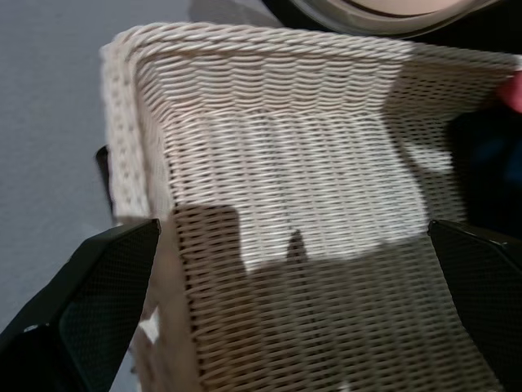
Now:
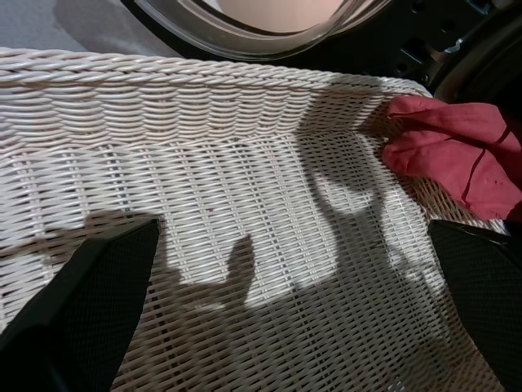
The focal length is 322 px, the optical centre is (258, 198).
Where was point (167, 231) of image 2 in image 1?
[305, 188]
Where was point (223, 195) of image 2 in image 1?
[352, 163]
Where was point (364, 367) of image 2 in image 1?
hidden
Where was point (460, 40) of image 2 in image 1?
out of view
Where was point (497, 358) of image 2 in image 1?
on the gripper
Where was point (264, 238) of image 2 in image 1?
[388, 206]
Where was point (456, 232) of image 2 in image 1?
on the gripper
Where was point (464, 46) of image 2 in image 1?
out of view
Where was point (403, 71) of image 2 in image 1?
out of view
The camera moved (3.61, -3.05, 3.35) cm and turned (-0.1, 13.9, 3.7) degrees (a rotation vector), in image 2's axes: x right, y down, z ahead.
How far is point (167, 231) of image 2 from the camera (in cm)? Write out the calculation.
Match in image 1: (305, 188)
Lens distortion: small
Without the rotation = (305, 188) rotated by (0.1, -13.9, -3.7) degrees = (226, 187)
Shift in x = 226 - 167 = 59 px
Pixels from centre = 226 - 258 = -32 px
Depth = (focal length * move right - pixels from centre * move ahead) / shift = (322 * 3.61 - (-32) * 3.35) / 59 = (1162.42 - (-107.2)) / 59 = 1269.62 / 59 = 21.5 cm
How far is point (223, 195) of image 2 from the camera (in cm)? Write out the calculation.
Match in image 1: (352, 163)
Lens distortion: small
Without the rotation = (352, 163) rotated by (0.1, -13.9, -3.7) degrees = (269, 160)
Shift in x = 269 - 223 = 46 px
Pixels from centre = 269 - 258 = 11 px
Depth = (focal length * move right - pixels from centre * move ahead) / shift = (322 * 3.61 - 11 * 3.35) / 46 = (1162.42 - 36.85) / 46 = 1125.57 / 46 = 24.5 cm
